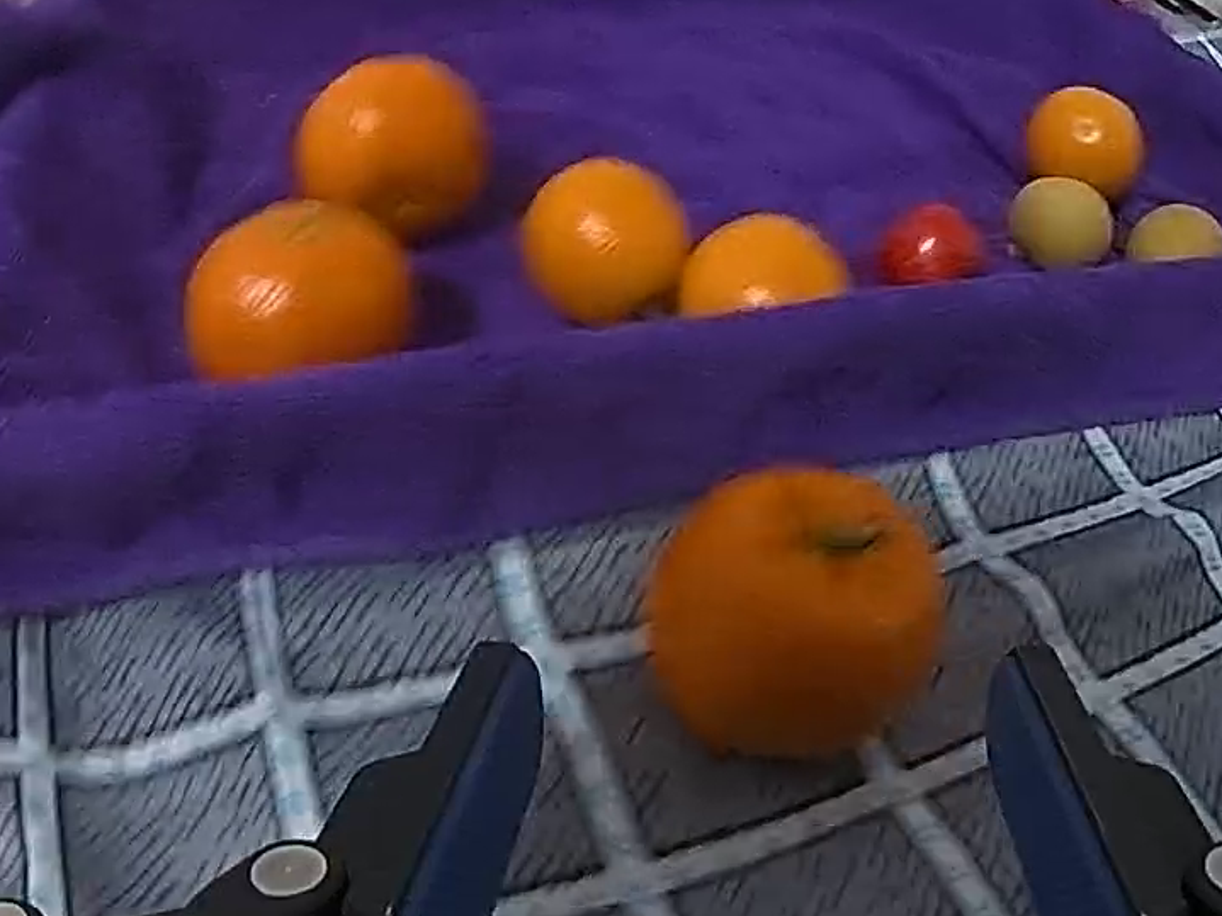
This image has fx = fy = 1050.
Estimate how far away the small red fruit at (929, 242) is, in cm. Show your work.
True span ~ 2.2 cm
Edge pixels: (879, 248), (980, 238)
Span in pixels = sqrt((980 - 879)**2 + (248 - 238)**2) = 101 px
Distance = focal length * true span / span in pixels = 1050 * 2.2 / 101 = 22.9 cm
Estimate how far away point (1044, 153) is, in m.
0.258
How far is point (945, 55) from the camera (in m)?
0.342
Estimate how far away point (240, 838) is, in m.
0.122
